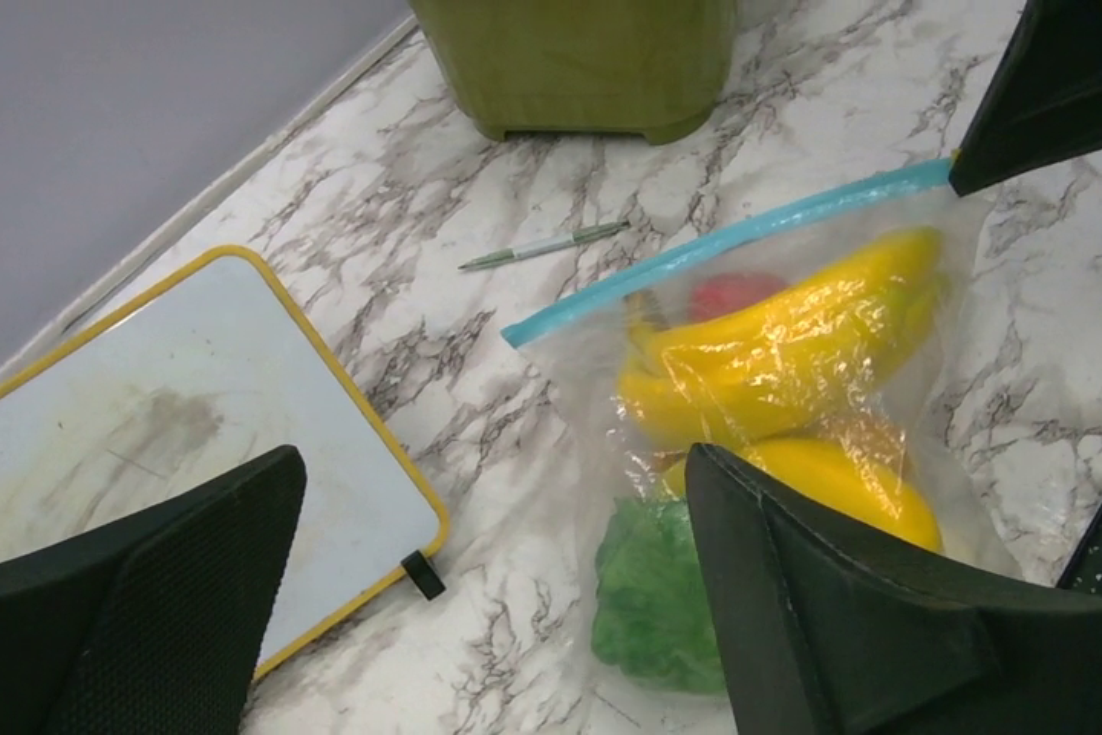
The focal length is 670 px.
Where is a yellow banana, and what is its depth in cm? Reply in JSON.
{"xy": [896, 261], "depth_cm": 30.9}
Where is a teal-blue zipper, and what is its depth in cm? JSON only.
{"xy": [900, 182], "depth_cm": 31.3}
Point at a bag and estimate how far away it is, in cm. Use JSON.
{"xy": [761, 345], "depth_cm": 31.4}
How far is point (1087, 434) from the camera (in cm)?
37.1
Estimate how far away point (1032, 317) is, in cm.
41.0
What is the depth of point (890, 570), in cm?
7.8
